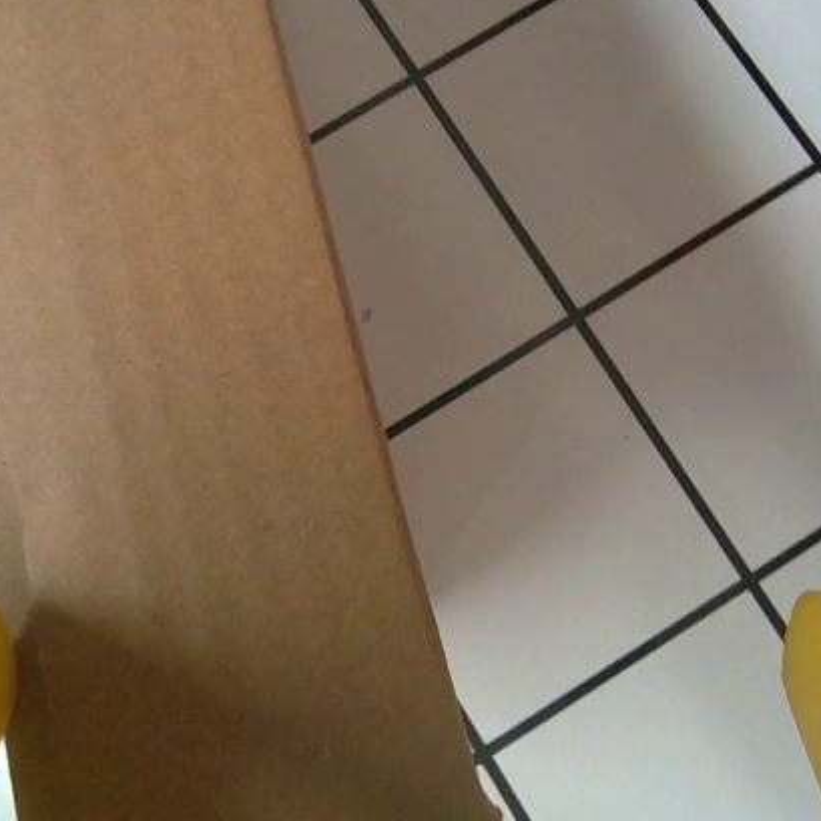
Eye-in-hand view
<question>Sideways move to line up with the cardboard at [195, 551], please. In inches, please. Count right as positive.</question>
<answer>-1</answer>
